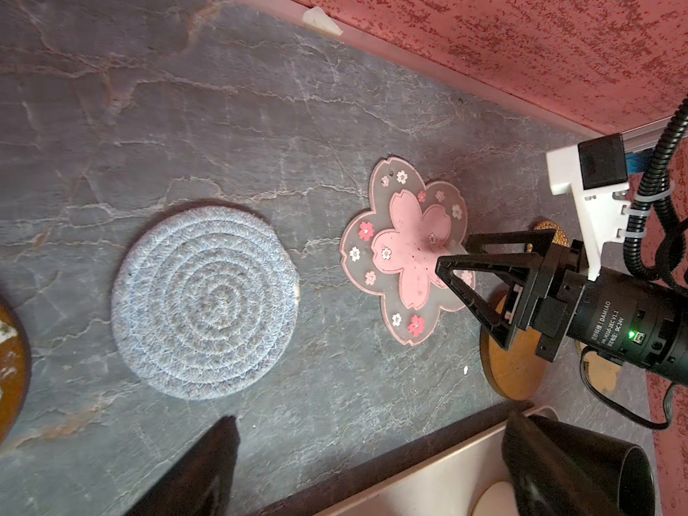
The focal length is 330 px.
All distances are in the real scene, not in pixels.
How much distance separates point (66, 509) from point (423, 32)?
1.354 feet

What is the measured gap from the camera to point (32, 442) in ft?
0.57

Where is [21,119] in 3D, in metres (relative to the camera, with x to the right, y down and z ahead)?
(-0.162, -0.066, 0.178)

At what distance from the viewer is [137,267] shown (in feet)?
0.63

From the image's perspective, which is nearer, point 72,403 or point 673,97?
point 72,403

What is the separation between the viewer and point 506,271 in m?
0.23

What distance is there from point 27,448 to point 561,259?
32.5 cm

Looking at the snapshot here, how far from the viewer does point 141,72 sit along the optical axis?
205mm

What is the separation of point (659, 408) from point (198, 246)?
0.81 m

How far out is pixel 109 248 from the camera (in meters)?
0.19

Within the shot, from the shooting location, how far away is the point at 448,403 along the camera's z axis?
0.30 m

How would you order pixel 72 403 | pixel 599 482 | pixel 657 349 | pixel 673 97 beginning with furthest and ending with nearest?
pixel 673 97 → pixel 599 482 → pixel 657 349 → pixel 72 403

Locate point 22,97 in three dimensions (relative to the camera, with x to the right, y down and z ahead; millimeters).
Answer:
(-163, -77, 179)

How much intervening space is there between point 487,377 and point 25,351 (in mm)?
345

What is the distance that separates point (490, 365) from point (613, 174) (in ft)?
0.65

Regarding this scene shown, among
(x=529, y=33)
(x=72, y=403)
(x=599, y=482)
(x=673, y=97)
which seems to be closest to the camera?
(x=72, y=403)

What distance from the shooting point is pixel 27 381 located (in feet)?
0.55

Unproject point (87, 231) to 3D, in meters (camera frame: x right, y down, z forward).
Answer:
(-0.136, -0.014, 0.188)

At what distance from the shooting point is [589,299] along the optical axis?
0.22m

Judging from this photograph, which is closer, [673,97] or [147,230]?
[147,230]

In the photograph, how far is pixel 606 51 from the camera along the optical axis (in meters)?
0.34

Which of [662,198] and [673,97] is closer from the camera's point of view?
[662,198]

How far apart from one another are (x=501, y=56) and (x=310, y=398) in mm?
382
